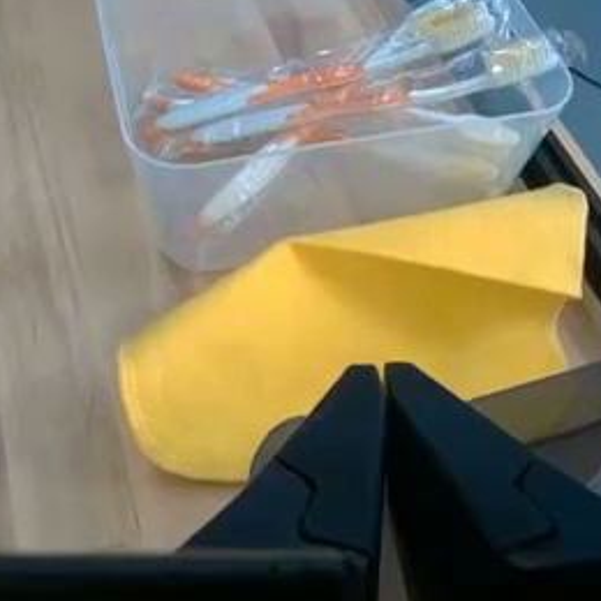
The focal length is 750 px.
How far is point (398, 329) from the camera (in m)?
0.331
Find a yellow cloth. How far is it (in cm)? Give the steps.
Pixel: (435, 287)
Endpoints: (125, 408), (581, 250)
Size in pixels = √((581 - 125)² + (408 - 250)²) = 483 px
Physical size ≈ 20.3 cm
Depth = focal length · physical size / size in pixels = 750 · 20.3 / 483 = 31.5 cm
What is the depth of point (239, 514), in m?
0.063
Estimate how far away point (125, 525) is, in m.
0.282
